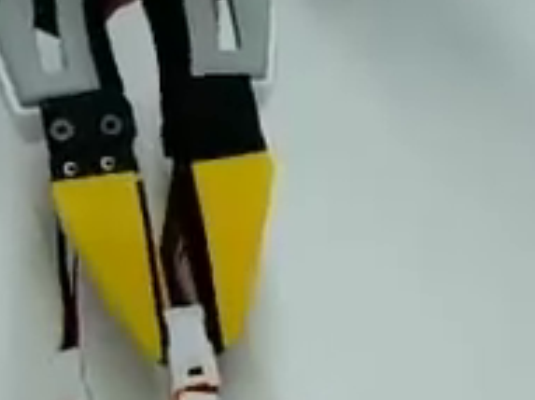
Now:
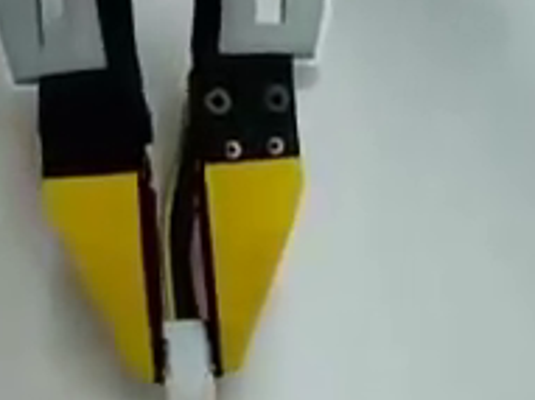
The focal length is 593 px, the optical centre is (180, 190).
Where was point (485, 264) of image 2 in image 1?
[527, 245]
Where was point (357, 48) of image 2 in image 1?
[378, 91]
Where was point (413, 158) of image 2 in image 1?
[447, 172]
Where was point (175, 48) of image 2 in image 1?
hidden
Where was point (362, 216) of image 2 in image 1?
[418, 227]
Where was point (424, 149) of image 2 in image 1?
[455, 163]
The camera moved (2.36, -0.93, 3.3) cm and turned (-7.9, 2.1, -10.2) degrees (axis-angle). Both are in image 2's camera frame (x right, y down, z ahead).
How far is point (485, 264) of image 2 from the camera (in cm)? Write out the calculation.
Same point in image 1: (527, 245)
Lens distortion: too large to triangulate
Depth by eye: about 18.9 cm
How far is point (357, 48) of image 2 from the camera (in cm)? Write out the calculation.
Same point in image 1: (378, 91)
Lens distortion: too large to triangulate
Depth by eye: about 26.8 cm
